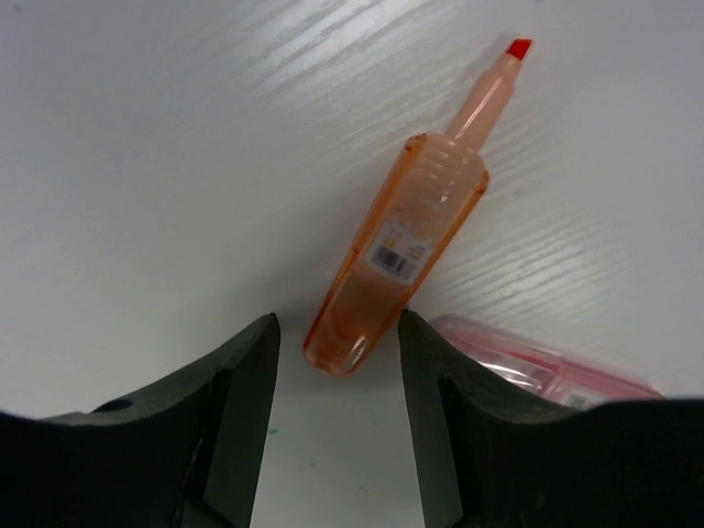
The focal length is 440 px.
Q: how long the tapered orange pen in real life
Report lengths in mm.
A: It comes to about 118 millimeters.
Q: Width of the tapered orange pen please. Report lengths in mm.
A: Close to 27 millimeters.
Q: Guess how far the tapered orange pen is from the lens. Report lengths in mm.
A: 127 millimeters, roughly.
